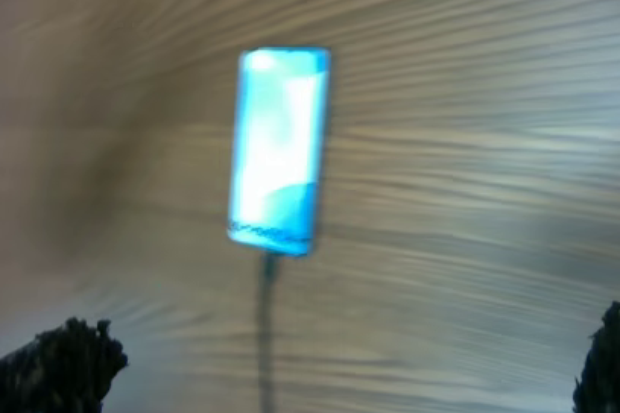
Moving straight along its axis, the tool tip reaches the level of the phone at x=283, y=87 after 30cm.
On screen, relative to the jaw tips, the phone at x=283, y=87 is higher.
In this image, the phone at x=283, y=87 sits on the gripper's left.
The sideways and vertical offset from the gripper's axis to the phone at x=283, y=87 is 5cm left and 3cm down.
